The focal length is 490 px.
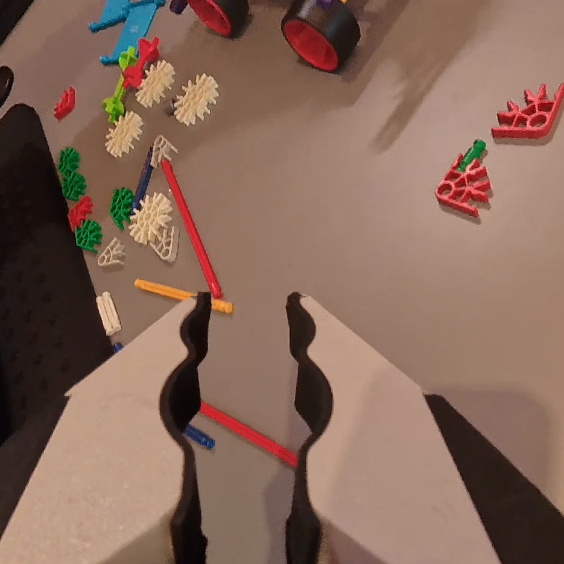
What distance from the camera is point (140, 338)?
10.7 cm

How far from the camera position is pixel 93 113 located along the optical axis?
45.1cm

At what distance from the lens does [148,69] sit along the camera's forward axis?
425 mm

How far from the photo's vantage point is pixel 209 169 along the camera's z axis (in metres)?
0.345

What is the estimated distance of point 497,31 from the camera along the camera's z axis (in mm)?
274

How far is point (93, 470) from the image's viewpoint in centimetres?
7.2

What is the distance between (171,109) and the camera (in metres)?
0.383

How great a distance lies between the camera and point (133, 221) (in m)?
0.360

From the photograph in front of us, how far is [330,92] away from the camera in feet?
1.035
